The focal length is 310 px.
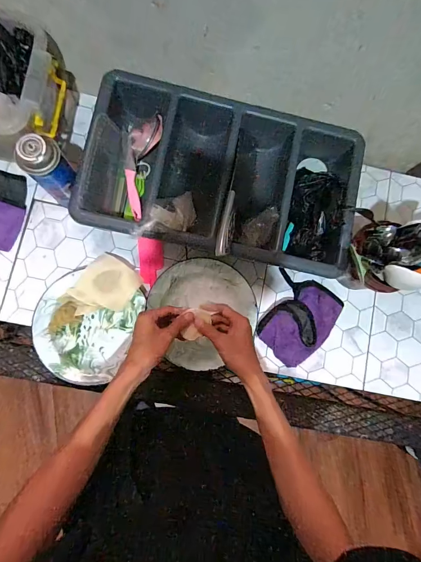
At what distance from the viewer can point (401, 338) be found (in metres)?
0.681

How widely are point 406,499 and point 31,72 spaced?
200.9cm

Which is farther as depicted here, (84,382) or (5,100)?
(84,382)

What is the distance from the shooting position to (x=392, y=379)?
26.42 inches

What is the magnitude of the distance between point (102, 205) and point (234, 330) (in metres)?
0.360

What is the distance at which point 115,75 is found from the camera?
0.570m

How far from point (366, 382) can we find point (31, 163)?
746 millimetres

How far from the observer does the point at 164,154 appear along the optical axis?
581 mm

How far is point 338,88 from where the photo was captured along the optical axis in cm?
54.0

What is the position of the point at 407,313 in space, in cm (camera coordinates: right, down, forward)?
(43.7, 7.3, 69.2)

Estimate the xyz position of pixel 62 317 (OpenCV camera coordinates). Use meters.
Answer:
(-0.267, 0.066, 0.561)

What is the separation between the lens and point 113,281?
60.0 cm

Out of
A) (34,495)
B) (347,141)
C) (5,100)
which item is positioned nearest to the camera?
(34,495)

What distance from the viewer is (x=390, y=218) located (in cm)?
71.3

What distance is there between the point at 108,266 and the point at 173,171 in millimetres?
239

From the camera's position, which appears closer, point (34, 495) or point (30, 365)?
point (34, 495)

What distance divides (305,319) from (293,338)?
0.160 ft

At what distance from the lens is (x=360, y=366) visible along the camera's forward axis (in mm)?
667

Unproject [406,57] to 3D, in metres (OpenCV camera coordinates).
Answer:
(0.294, -0.336, 0.468)

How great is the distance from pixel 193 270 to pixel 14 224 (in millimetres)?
370

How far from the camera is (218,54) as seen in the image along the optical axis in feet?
1.750

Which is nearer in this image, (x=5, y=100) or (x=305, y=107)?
(x=5, y=100)

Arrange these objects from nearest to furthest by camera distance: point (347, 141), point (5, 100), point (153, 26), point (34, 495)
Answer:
point (34, 495) → point (5, 100) → point (153, 26) → point (347, 141)
